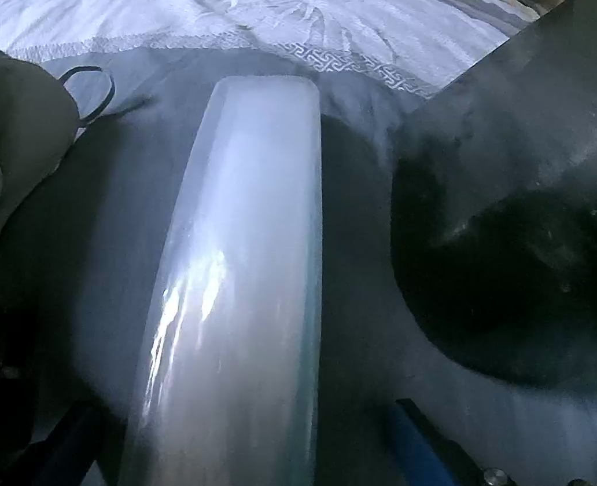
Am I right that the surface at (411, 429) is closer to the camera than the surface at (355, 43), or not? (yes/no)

Yes

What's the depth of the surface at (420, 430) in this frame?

9 cm

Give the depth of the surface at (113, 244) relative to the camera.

12 cm

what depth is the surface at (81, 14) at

21 cm

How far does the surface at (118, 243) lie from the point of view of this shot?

12 cm

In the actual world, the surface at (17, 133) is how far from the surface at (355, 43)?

18 cm

